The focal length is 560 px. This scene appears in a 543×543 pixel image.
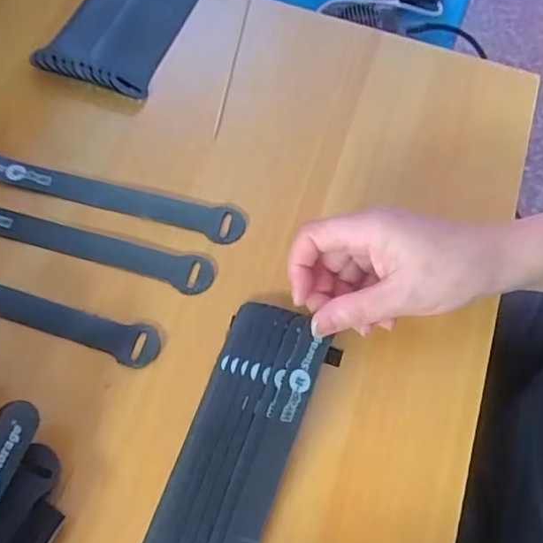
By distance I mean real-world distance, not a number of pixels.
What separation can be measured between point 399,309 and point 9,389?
23.5 cm

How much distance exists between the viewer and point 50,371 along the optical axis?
330mm

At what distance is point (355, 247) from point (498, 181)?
182 mm

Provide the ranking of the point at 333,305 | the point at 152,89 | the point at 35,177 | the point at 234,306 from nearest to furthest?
the point at 333,305
the point at 234,306
the point at 35,177
the point at 152,89

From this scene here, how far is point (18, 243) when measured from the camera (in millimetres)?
370

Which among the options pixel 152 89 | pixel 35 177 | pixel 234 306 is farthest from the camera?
pixel 152 89

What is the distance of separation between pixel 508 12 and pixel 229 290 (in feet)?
4.700

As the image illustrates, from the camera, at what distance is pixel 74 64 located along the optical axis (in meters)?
0.433

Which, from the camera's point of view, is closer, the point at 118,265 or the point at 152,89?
the point at 118,265

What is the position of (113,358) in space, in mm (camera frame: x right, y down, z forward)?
(-96, 53, 332)

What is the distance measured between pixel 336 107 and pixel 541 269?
20.6 centimetres

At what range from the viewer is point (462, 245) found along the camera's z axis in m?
0.310

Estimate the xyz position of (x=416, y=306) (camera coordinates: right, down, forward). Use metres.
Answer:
(0.080, 0.020, 0.311)

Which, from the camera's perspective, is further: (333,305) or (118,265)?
(118,265)

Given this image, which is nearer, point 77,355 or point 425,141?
point 77,355

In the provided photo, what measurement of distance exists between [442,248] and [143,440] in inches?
7.81

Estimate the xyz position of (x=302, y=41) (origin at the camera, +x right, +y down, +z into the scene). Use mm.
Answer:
(24, -180, 457)

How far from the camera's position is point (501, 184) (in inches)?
17.10

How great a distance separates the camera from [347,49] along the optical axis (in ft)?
1.497

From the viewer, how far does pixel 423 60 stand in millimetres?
463

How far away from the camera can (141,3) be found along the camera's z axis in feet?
1.668

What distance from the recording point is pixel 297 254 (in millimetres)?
317

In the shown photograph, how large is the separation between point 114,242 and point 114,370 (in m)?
0.088
